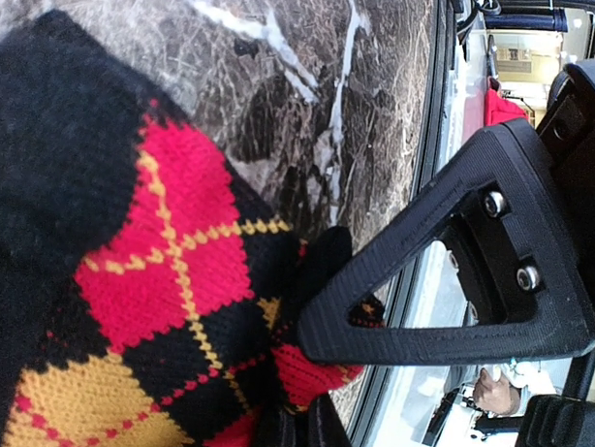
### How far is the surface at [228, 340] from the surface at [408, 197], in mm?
I'd say 148 millimetres.

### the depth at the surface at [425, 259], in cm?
23.1 centimetres, roughly.

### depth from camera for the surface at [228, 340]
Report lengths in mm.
69 millimetres from the camera.

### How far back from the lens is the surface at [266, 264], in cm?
7.5 centimetres or so.

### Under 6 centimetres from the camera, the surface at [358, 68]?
No

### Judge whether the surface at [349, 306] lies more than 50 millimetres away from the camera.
Yes

